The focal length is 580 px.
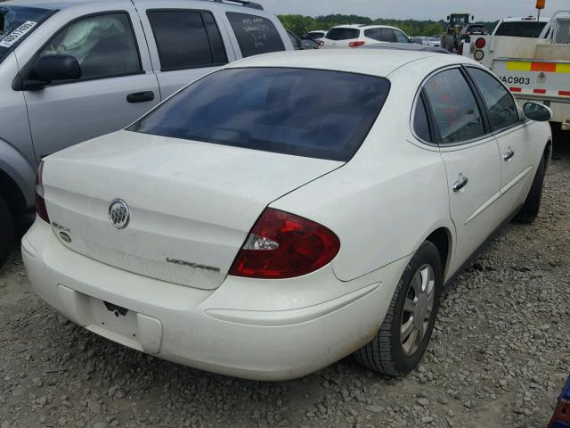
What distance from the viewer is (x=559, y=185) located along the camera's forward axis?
6.22 m

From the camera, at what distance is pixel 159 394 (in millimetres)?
2645

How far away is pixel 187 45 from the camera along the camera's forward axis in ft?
16.2

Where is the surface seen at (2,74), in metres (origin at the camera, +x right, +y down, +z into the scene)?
(-1.80, -0.89, 3.69)

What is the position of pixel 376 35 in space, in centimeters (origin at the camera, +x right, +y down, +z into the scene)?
(304, -595, 1934)

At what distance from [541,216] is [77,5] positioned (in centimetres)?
424

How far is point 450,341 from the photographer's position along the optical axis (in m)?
3.14

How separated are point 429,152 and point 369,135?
390 millimetres

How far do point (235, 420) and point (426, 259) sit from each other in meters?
1.11

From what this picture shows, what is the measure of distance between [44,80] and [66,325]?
1647mm

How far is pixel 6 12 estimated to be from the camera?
434 cm

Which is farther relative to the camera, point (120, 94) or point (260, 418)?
point (120, 94)

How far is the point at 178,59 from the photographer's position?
485 cm

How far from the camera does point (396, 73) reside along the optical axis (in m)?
2.88

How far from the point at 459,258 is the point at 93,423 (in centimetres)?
202

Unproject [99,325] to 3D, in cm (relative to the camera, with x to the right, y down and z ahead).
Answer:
(-77, 46, 241)

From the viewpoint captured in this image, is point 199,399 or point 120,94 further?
point 120,94

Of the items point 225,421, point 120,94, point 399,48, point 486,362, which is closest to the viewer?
point 225,421

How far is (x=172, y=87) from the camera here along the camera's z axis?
184 inches

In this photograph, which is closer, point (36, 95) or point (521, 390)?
point (521, 390)

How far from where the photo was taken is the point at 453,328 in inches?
129

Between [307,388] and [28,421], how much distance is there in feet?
4.01

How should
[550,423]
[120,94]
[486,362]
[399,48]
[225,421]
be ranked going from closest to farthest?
[550,423] → [225,421] → [486,362] → [399,48] → [120,94]
